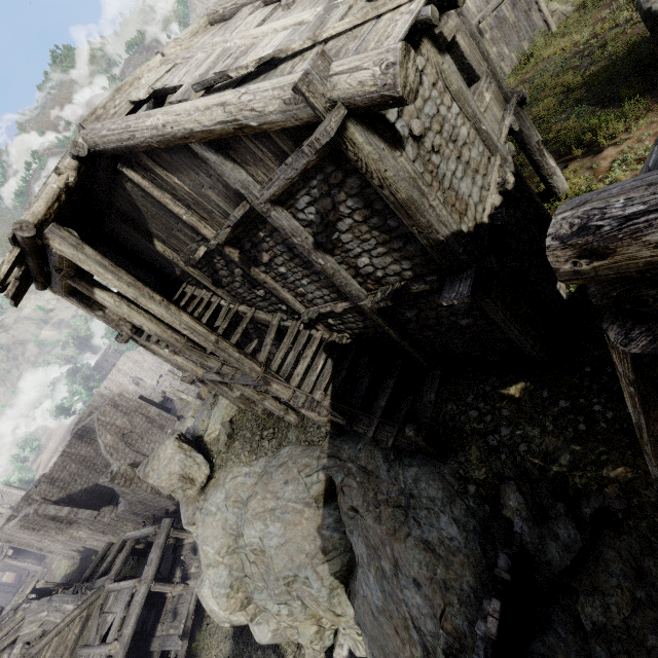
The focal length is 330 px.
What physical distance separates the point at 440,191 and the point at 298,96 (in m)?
2.38

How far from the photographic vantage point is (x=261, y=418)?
1310 cm

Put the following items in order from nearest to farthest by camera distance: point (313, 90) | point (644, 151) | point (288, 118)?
1. point (313, 90)
2. point (288, 118)
3. point (644, 151)

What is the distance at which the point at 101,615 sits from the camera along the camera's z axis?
15531 mm

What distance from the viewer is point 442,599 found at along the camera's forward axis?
18.4ft

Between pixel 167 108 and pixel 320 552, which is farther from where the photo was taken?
pixel 320 552

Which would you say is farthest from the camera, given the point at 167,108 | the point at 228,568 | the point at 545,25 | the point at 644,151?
the point at 545,25

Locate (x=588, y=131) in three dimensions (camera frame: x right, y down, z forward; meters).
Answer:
(7.39, -5.63, 9.37)

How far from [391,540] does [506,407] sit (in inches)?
143

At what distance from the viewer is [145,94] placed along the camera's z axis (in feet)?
22.1

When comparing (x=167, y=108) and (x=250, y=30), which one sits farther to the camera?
(x=250, y=30)

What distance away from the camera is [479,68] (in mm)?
6512

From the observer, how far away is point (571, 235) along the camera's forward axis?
1.49m

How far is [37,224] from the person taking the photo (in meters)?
6.00

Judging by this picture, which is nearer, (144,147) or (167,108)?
(167,108)

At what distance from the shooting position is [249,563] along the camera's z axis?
1111 cm

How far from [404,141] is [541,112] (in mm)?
10244

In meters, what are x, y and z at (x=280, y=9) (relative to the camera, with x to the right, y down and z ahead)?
(-1.03, -6.73, 6.93)

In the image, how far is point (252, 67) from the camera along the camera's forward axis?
15.6 ft

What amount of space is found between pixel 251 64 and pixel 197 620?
24.3 metres

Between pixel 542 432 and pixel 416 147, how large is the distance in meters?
5.32

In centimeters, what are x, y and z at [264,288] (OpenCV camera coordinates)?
(-176, -111, 902)

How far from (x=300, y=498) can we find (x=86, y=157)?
10059 millimetres
